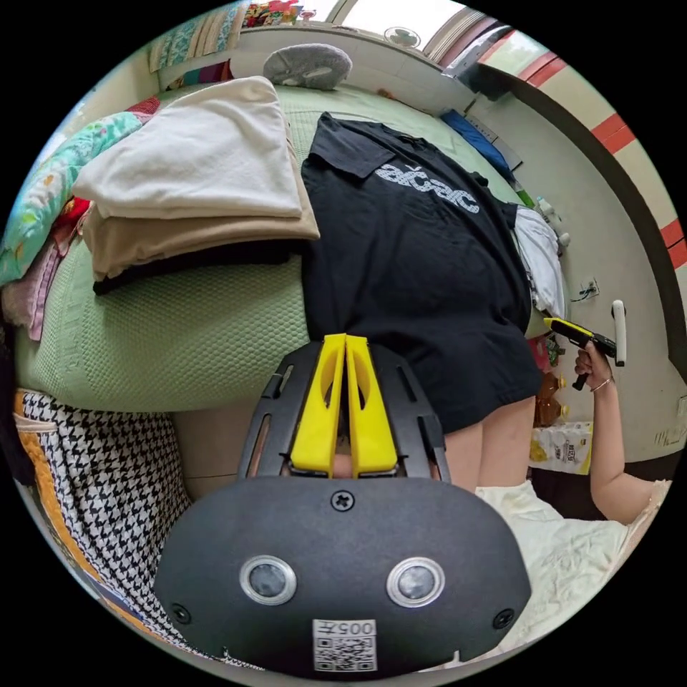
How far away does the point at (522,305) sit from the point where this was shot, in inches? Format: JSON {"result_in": 13.5}
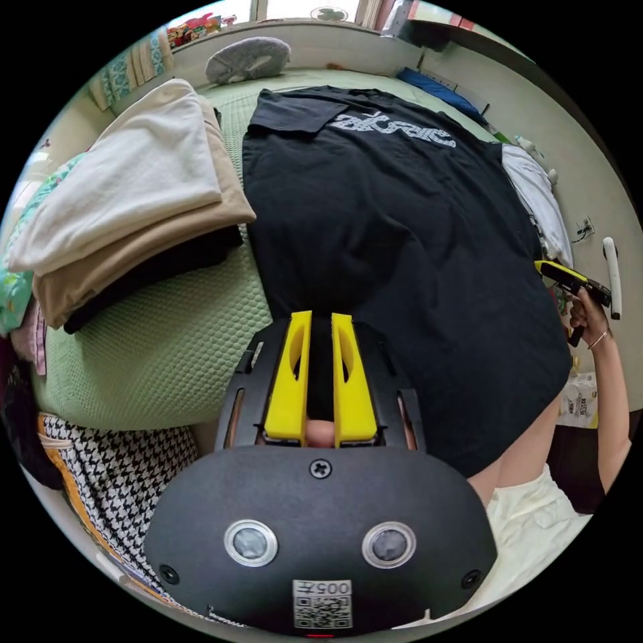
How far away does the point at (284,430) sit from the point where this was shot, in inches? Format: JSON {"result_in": 2.5}
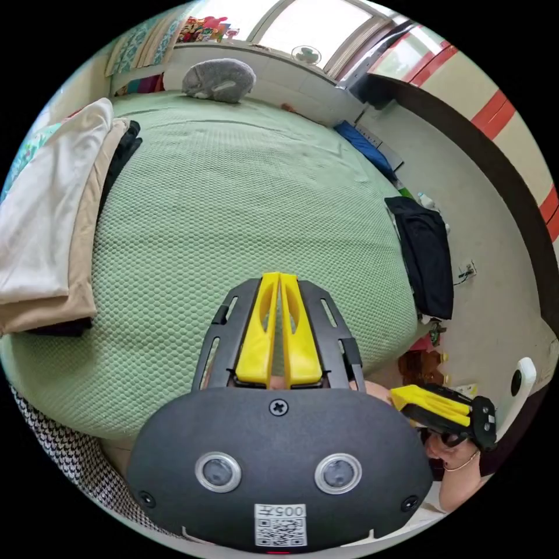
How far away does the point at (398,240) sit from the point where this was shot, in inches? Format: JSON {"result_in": 14.6}
